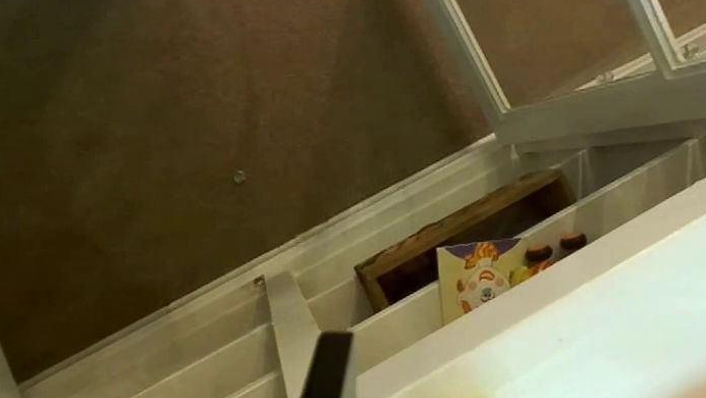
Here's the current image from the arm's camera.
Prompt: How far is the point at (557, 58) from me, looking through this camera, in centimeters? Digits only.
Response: 145.3

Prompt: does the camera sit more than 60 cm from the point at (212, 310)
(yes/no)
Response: Yes.

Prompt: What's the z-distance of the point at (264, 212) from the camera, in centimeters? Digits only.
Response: 141.7

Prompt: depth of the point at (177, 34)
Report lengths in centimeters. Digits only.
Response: 139.0

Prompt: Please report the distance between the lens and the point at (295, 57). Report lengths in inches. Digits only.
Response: 55.9

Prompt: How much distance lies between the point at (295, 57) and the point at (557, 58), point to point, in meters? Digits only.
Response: 0.503

